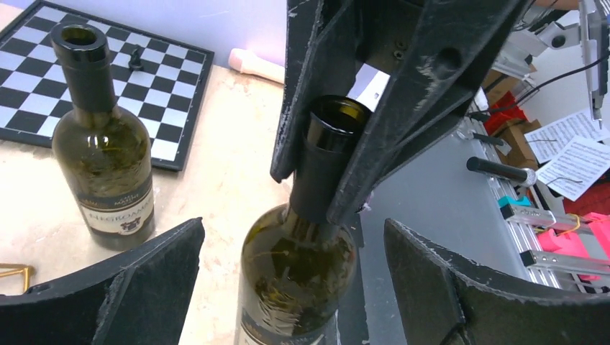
**Which of these two is further from the camera: point column 570, row 134, point column 444, row 217?**
point column 570, row 134

**Let me know the depth of point column 509, row 85. Measure in cm.**
232.2

**What distance separates point column 570, row 134 from point column 338, row 81 in cm?**
198.5

**Which lies at a shorter distance from the camera: point column 415, row 144 or point column 16, row 83?**
point column 415, row 144

**What's the as-the-crow-flies distance from point column 16, row 83 to point column 444, row 217 in cm?**
77.2

**How far away does point column 389, row 313 sit from the point where this was shot in cm?**
47.8

